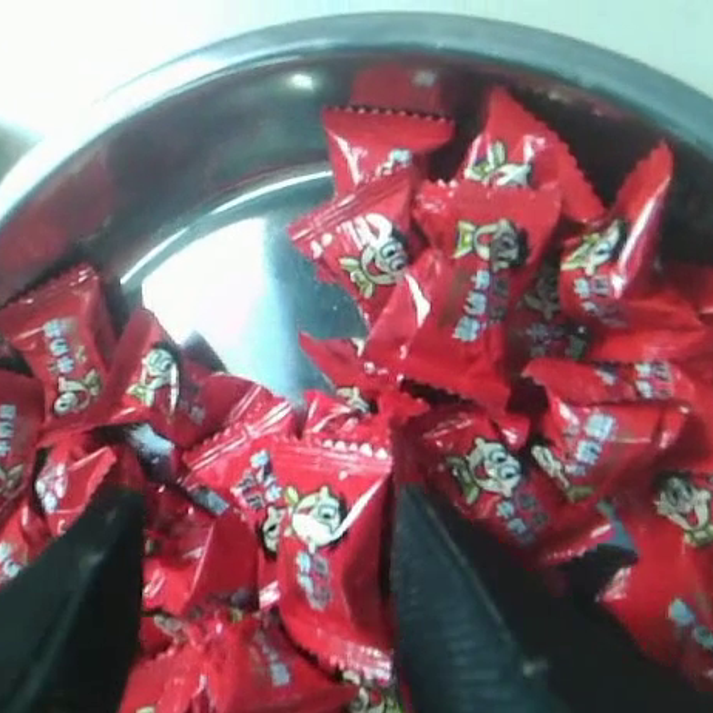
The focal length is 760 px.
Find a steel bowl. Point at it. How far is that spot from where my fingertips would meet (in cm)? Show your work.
Where the fingertips would meet: at (270, 540), depth ≈ 12.0 cm
Steel bowl: at (175, 185), depth ≈ 19.0 cm
Forward = object depth - fingertip depth = 19.0 - 12.0 = 7.0 cm
Right of the fingertips ≈ -2.4 cm
Down from the fingertips ≈ -7.0 cm
Distance = √(forward² + right² + down²) = √(7.0² + (-2.4)² + (-7.0)²) = 10.2 cm
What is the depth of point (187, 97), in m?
0.17
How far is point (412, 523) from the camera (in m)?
0.10
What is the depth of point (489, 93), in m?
0.15
